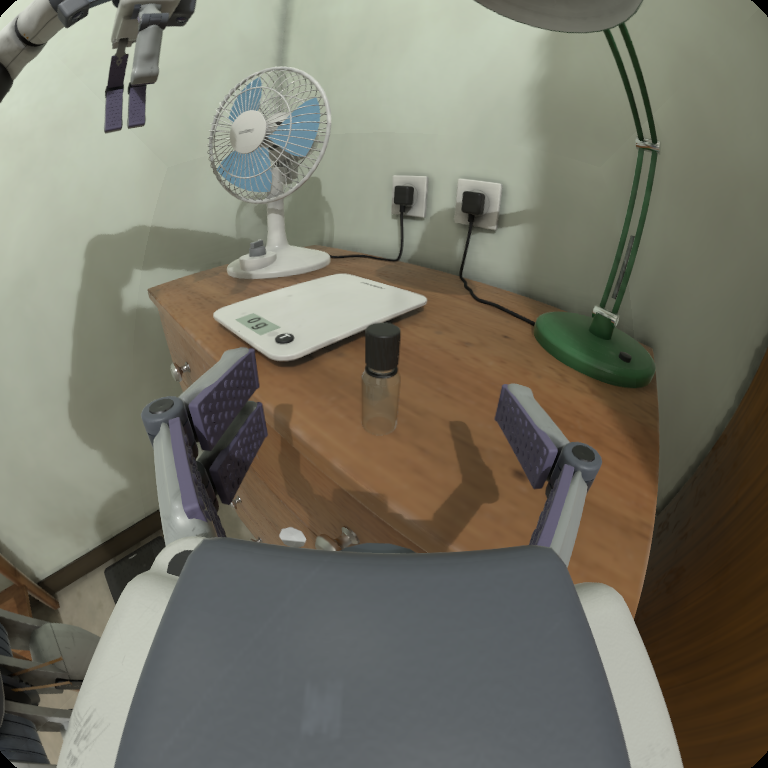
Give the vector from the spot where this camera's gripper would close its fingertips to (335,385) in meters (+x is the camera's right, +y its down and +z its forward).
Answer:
(-0.037, -0.008, 0.122)

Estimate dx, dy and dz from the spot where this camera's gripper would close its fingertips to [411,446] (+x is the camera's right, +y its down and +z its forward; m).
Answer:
(0.019, 0.031, 0.070)

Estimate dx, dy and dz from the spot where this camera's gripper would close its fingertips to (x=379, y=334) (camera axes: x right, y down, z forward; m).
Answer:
(-0.001, -0.036, 0.039)

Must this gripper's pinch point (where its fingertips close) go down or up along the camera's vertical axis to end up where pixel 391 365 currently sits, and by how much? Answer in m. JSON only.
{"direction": "up", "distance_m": 0.019}

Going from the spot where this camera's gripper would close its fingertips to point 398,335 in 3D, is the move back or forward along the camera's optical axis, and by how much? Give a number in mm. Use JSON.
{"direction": "forward", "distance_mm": 42}

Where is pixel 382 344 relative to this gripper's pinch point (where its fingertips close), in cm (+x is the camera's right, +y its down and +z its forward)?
(0.1, -3.0, 3.9)

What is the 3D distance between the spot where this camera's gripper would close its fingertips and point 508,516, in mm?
99

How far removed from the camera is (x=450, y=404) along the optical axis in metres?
0.240

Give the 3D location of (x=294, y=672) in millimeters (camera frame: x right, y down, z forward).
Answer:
(-5, 17, 13)

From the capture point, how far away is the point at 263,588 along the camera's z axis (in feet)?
0.058

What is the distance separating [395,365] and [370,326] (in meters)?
0.027

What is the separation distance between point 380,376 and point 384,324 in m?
0.030

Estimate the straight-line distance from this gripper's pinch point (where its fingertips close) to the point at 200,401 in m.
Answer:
0.071

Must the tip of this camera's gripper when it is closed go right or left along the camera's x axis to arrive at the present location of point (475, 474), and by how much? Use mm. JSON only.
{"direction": "right", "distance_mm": 57}

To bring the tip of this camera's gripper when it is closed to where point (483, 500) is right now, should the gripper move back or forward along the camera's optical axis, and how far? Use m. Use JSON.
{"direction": "forward", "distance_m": 0.035}

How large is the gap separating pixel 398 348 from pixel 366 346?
0.018 metres

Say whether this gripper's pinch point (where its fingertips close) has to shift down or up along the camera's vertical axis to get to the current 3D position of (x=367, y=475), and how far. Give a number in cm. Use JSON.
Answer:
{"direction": "down", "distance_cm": 4.4}

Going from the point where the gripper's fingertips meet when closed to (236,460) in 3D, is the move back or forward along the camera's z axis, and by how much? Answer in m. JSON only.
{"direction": "back", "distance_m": 0.021}

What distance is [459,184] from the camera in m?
0.477

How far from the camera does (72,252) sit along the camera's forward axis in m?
0.449
